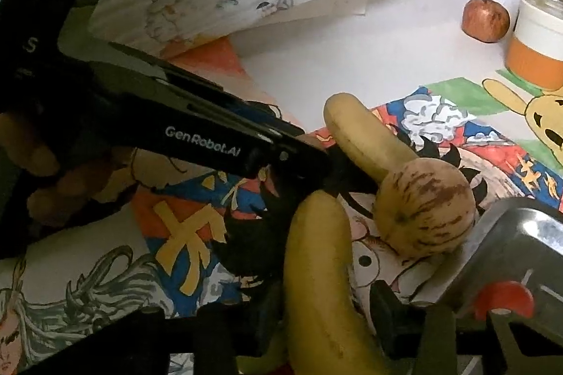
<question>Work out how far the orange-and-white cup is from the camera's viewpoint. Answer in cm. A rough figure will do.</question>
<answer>30 cm</answer>
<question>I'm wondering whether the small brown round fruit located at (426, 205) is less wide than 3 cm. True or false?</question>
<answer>false</answer>
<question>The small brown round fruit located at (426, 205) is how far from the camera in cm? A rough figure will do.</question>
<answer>17 cm</answer>
